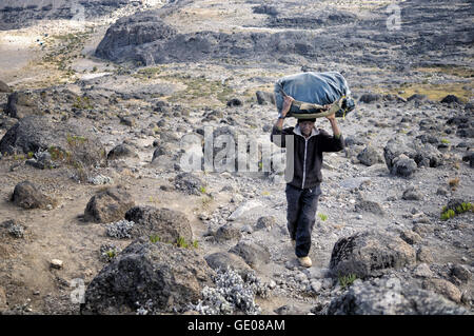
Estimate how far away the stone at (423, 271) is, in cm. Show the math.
Endpoints: (412, 272), (434, 272)
True size ≈ 25.1 cm
Size in pixels = 434 − 412 = 22 px
Focal length ≈ 340 px
Distance from the camera = focal length × true size ÷ size in pixels = 340 × 25.1 ÷ 22 = 387.9 cm
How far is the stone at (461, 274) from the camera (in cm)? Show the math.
Endpoints: (451, 267), (471, 278)
True size ≈ 27.0 cm
Size in pixels = √((471 − 451)² + (278 − 267)²) = 23 px
Distance from the camera = focal length × true size ÷ size in pixels = 340 × 27.0 ÷ 23 = 399.1 cm
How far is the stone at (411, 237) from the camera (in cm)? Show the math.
Endpoints: (400, 231), (419, 241)
True size ≈ 31.9 cm
Size in pixels = √((419 − 400)² + (241 − 231)²) = 21 px
Distance from the camera = focal length × true size ÷ size in pixels = 340 × 31.9 ÷ 21 = 516.5 cm
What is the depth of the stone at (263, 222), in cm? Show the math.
Endpoints: (255, 224), (275, 222)
True size ≈ 33.8 cm
Size in pixels = √((275 − 255)² + (224 − 222)²) = 20 px
Distance from the camera = focal length × true size ÷ size in pixels = 340 × 33.8 ÷ 20 = 574.6 cm
